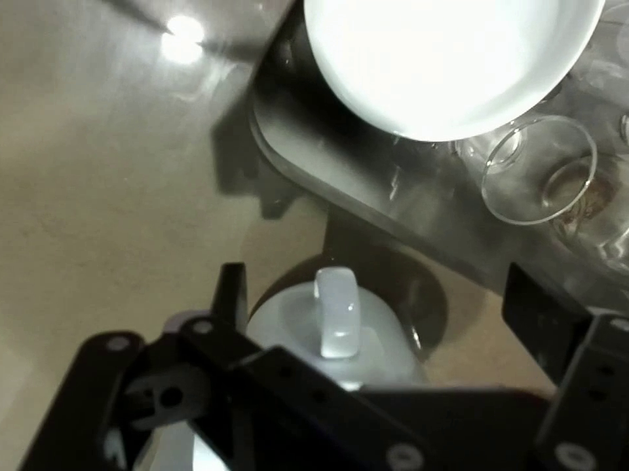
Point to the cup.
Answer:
(285, 321)

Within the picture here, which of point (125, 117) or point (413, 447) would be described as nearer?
point (413, 447)

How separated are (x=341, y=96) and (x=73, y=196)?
16.6 cm

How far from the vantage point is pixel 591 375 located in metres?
0.093

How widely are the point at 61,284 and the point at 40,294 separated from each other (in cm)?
1.3

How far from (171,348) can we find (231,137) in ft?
0.323

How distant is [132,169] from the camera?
0.623 ft

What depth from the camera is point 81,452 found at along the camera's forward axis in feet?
0.252

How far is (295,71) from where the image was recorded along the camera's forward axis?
0.989ft

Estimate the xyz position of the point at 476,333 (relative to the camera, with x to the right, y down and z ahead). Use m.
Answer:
(0.082, 0.050, 0.248)

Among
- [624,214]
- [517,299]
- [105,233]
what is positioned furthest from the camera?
[624,214]

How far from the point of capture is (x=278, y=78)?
30.1cm

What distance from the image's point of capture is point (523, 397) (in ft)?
0.316

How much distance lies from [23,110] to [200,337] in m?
0.127

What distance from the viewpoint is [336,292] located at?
0.515 feet

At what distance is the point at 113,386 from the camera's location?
0.092 metres

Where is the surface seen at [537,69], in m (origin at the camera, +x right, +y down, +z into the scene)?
(0.130, -0.098, 0.290)

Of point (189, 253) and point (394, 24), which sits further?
point (394, 24)
